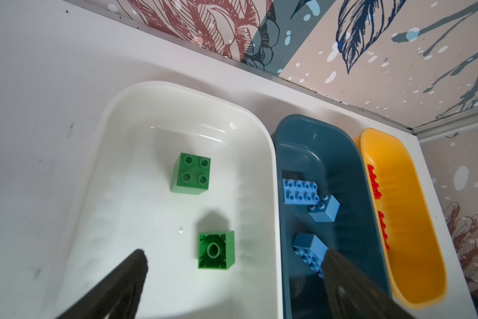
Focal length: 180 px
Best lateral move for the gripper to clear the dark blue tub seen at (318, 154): left.
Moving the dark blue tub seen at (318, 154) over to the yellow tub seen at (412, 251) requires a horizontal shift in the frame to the right.
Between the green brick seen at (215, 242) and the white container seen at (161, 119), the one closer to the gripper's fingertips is the green brick.
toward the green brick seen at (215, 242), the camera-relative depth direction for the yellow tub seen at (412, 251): closer
